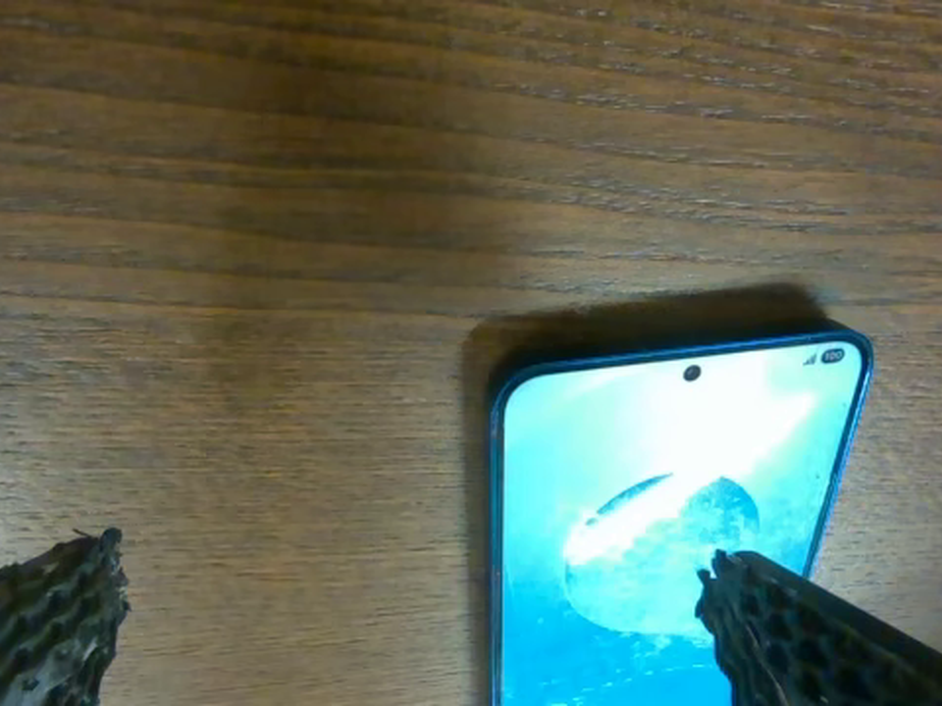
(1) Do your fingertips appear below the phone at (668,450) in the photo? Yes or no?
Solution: Yes.
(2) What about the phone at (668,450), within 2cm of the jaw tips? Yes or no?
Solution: No.
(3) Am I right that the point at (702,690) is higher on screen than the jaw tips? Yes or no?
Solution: No.
